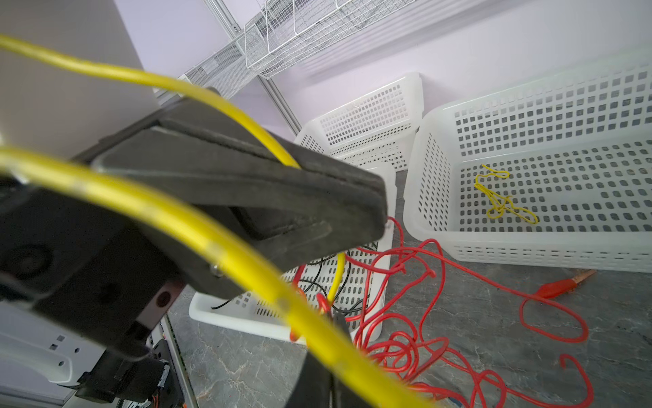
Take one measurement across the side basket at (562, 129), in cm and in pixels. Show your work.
Real size ≈ 24.7 cm
Edge pixels: (528, 82), (528, 264)
Size in the image = 264 − 82 = 182 px
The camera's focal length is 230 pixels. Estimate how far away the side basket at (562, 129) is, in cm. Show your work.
Depth = focal length × real size ÷ size in the image = 230 × 24.7 ÷ 182 = 31.2 cm
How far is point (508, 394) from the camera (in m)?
0.218
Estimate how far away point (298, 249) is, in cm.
7.9
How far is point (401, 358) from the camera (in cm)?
27.8
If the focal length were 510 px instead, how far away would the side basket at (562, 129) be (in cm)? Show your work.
Depth = focal length × real size ÷ size in the image = 510 × 24.7 ÷ 182 = 69.2 cm
